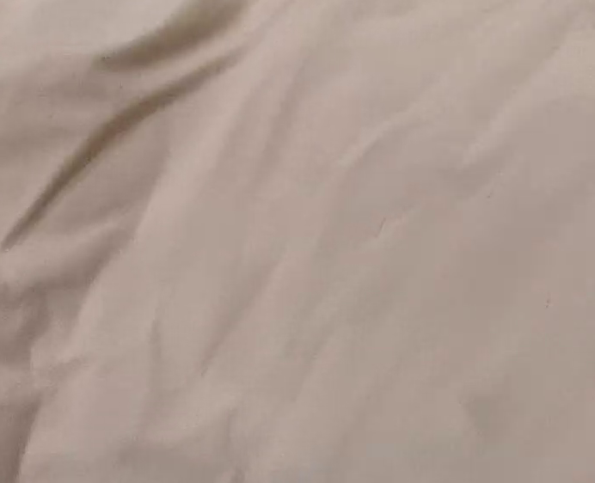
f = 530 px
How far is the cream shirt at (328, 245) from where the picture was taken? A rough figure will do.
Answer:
6 in
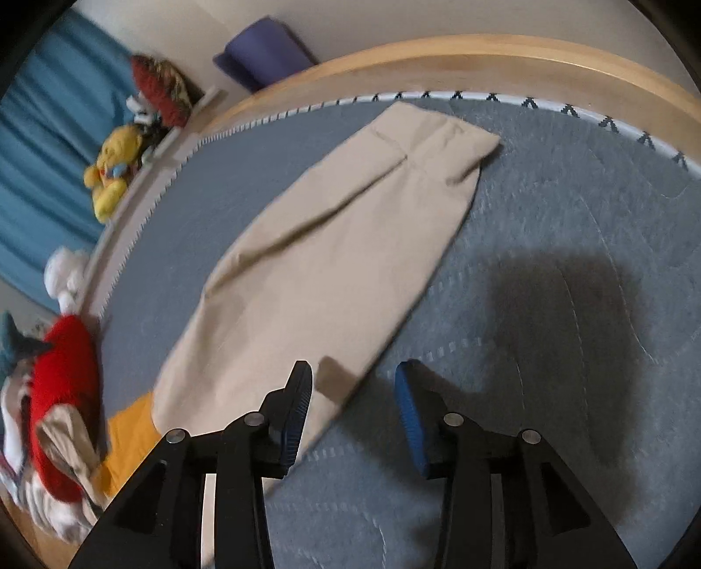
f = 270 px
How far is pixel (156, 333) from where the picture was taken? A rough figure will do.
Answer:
12 in
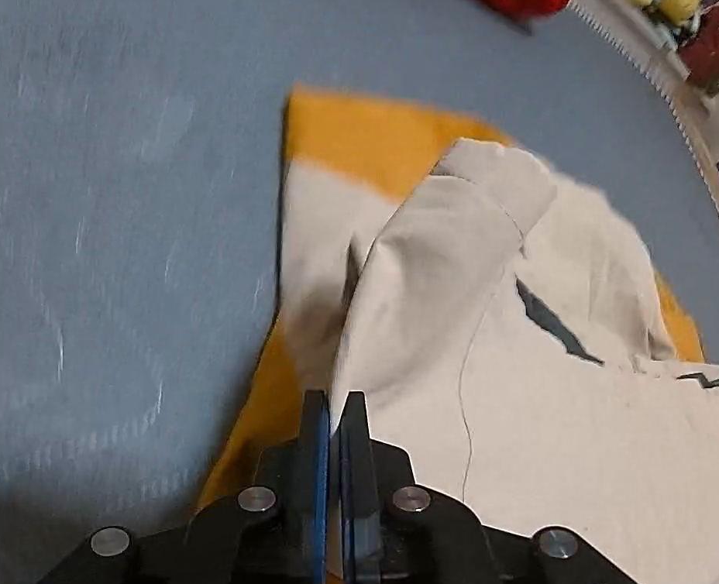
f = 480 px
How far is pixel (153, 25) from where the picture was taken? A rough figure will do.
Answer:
12 in
